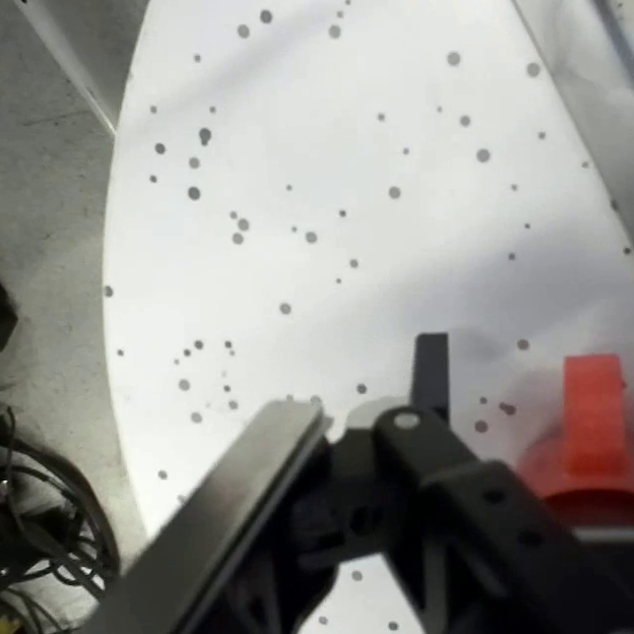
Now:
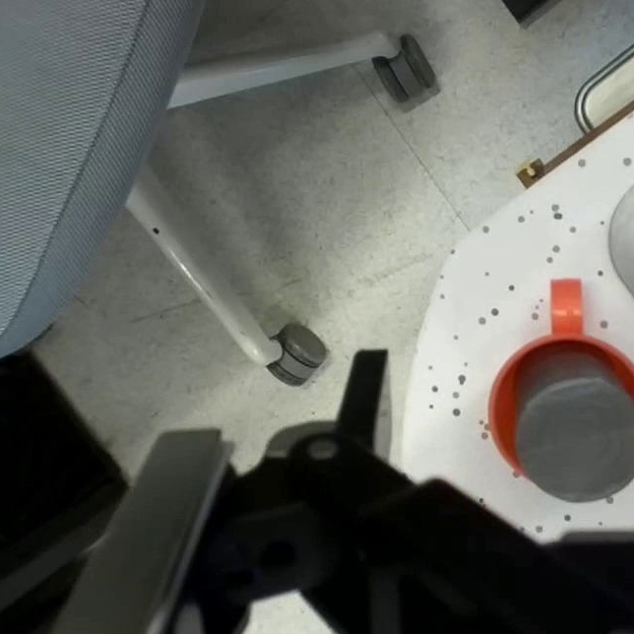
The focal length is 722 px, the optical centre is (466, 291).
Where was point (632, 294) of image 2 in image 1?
[515, 7]
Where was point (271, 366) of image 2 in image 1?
hidden
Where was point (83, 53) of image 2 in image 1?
out of view
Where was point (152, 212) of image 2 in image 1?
out of view
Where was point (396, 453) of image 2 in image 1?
[113, 259]
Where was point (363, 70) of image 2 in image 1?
out of view
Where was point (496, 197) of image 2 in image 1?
hidden
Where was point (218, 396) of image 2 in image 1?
hidden
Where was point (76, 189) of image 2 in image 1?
out of view
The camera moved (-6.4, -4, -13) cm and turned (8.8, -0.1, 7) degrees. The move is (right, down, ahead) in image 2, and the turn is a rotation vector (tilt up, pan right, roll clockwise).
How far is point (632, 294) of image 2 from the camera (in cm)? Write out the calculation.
Same point in image 1: (515, 7)
Lens distortion: small
Corrected for the turn = (515, 7) rotated by (-8.8, 0.1, -7) degrees = (487, 125)
Shift in y = 125 − 294 = -169 px
Pixels from centre = 125 − 291 = -166 px
Depth = (focal length × move down − pixels from centre × move ahead) ÷ shift = (722 × (-4) − (-166) × (-13)) ÷ (-169) = (-2888 − 2158) ÷ (-169) = -5046 ÷ (-169) = 29.9 cm
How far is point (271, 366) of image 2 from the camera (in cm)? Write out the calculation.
Same point in image 1: hidden, so can't triangulate
Depth by eye ≈ 84.9 cm
